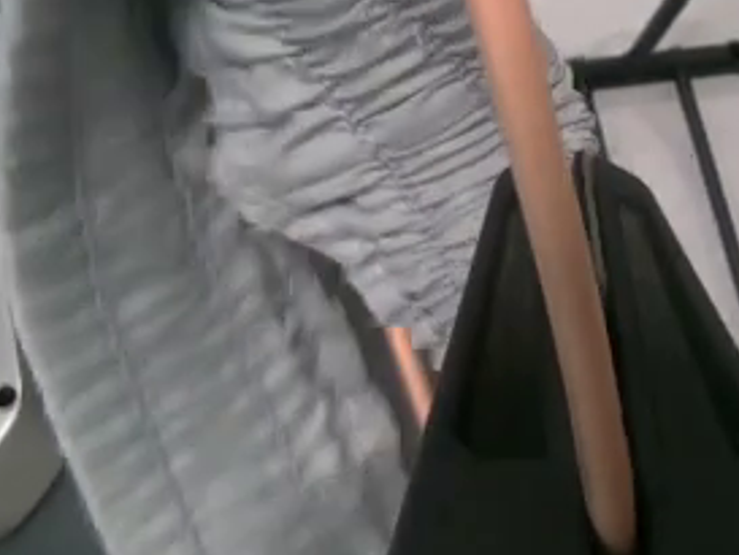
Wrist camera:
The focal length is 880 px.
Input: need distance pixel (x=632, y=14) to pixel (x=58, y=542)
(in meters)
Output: roughly 1.054 m
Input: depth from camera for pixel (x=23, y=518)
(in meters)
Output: roughly 0.301 m
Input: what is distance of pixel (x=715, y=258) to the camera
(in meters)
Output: roughly 1.067 m
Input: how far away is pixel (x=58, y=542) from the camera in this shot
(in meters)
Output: roughly 0.302 m
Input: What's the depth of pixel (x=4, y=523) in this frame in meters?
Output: roughly 0.298 m
